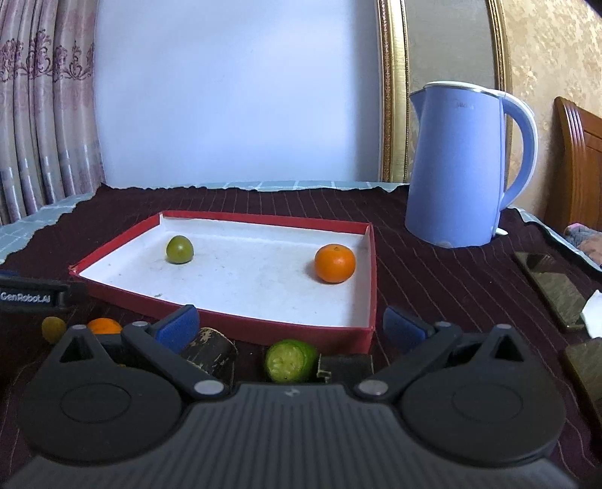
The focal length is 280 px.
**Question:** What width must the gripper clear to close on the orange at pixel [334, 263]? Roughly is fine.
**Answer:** The width across the orange at pixel [334, 263] works out to 4 cm.

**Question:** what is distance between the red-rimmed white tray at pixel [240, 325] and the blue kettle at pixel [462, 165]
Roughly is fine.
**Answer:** In the real scene, the red-rimmed white tray at pixel [240, 325] and the blue kettle at pixel [462, 165] are separated by 33 cm, point to point.

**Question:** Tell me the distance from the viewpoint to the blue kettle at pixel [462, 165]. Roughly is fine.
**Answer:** The distance between the camera and the blue kettle at pixel [462, 165] comes out to 31 cm.

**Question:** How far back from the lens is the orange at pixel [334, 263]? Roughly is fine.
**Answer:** Measured from the camera, the orange at pixel [334, 263] is 27 cm away.

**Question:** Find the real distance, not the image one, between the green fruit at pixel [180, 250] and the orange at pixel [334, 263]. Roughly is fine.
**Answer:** In the real scene, the green fruit at pixel [180, 250] and the orange at pixel [334, 263] are separated by 18 cm, point to point.

